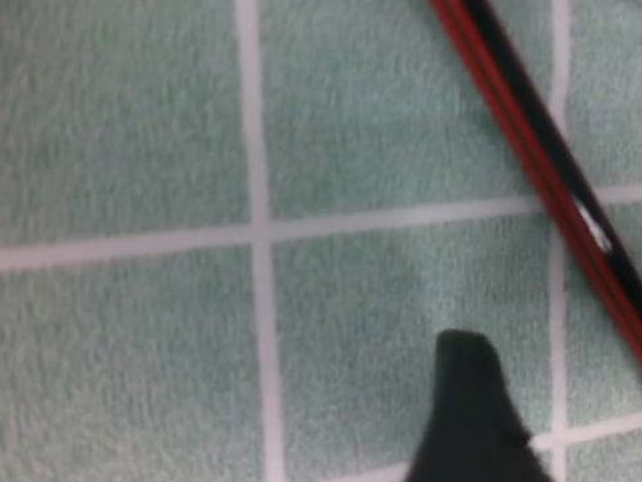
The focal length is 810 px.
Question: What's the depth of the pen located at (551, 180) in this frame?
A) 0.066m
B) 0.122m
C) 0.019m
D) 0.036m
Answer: B

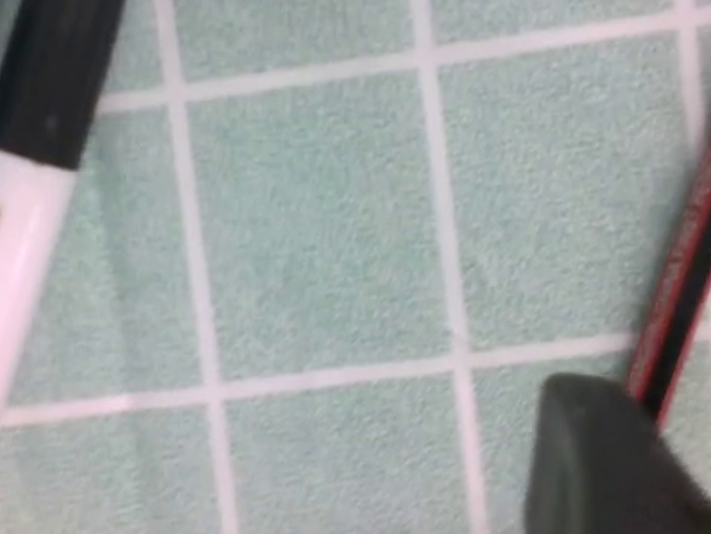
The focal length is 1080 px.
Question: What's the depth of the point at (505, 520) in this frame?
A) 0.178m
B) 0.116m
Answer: A

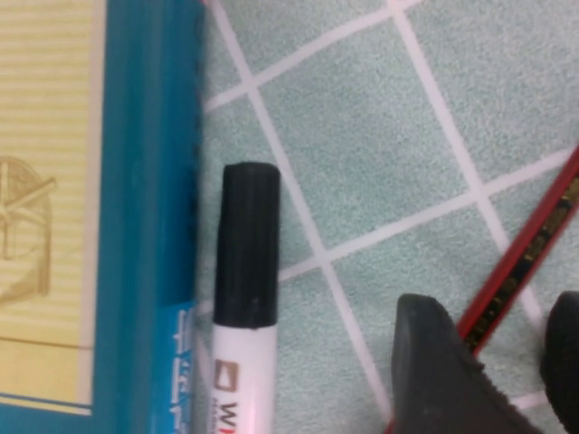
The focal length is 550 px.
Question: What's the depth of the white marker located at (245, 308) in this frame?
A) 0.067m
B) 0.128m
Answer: B

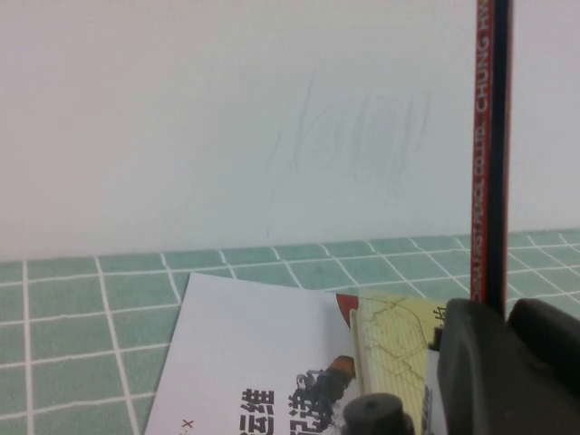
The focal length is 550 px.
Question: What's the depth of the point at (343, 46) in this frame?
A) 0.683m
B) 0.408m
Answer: B

